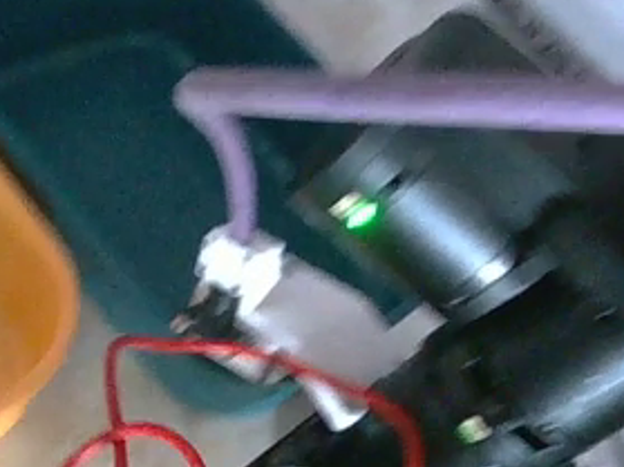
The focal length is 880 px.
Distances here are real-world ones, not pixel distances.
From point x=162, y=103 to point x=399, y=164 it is 0.292 meters.
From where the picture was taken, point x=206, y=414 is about 0.391 meters away.
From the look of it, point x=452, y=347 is 0.261 meters from the camera.
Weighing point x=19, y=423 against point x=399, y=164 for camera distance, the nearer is point x=399, y=164.
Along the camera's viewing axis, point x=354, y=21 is 0.592 meters out.
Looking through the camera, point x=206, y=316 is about 0.299 meters away.
